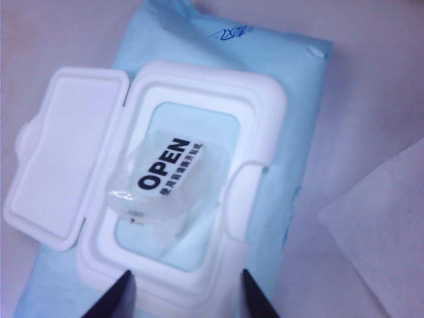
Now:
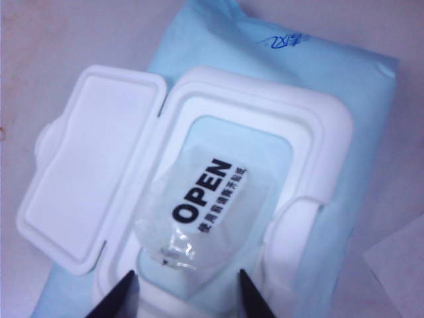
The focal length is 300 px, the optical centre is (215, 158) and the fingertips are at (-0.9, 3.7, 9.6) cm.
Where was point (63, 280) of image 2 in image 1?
[50, 257]
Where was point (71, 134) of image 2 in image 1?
[48, 129]
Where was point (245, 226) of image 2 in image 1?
[203, 190]
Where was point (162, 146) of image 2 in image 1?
[129, 131]
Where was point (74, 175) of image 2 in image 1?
[53, 166]
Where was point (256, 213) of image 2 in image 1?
[212, 180]
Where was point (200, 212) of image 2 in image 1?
[162, 180]
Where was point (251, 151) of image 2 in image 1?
[206, 129]
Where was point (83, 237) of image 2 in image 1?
[64, 217]
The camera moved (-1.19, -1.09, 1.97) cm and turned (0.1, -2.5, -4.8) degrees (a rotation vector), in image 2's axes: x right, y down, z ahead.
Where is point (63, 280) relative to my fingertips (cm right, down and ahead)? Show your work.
Same point in image 1: (50, 257)
Lens distortion: small
Without the rotation = (50, 257) rotated by (-0.1, 2.5, 4.8) degrees = (59, 242)
Parallax in y = 242 - 280 = -38 px
Pixels from centre = 242 - 158 = 84 px
Depth = (focal length * move down - pixels from centre * move ahead) / parallax = (300 * (-1.09) - 84 * 1.97) / (-38) = (-327 - 165.48) / (-38) = -492.48 / (-38) = 13.0 cm
Right of the camera = (x - centre x) * depth / focal length = (63 - 215) * 13.0 / 300 = -6.6 cm
Down from the camera = (y - centre y) * depth / focal length = (280 - 158) * 13.0 / 300 = 5.3 cm
Offset = (right, down, depth) - fingertips = (-6.6, 5.3, 13.0) - (-0.9, 3.7, 9.6) = (-5.7, 1.6, 3.4) cm
If I closed now, would that point be between the fingertips? no
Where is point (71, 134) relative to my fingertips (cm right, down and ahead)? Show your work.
Same point in image 1: (48, 129)
Lens distortion: small
Without the rotation = (48, 129) rotated by (-0.1, 2.5, 4.8) degrees = (68, 117)
Parallax in y = 117 - 134 = -17 px
Pixels from centre = 117 - 158 = -41 px
Depth = (focal length * move down - pixels from centre * move ahead) / parallax = (300 * (-1.09) - (-41) * 1.97) / (-17) = (-327 - (-80.77)) / (-17) = -246.23 / (-17) = 14.5 cm
Right of the camera = (x - centre x) * depth / focal length = (71 - 215) * 14.5 / 300 = -7.0 cm
Down from the camera = (y - centre y) * depth / focal length = (134 - 158) * 14.5 / 300 = -1.2 cm
Offset = (right, down, depth) - fingertips = (-7.0, -1.2, 14.5) - (-0.9, 3.7, 9.6) = (-6.1, -4.9, 4.9) cm
If I closed now, would that point be between the fingertips? no
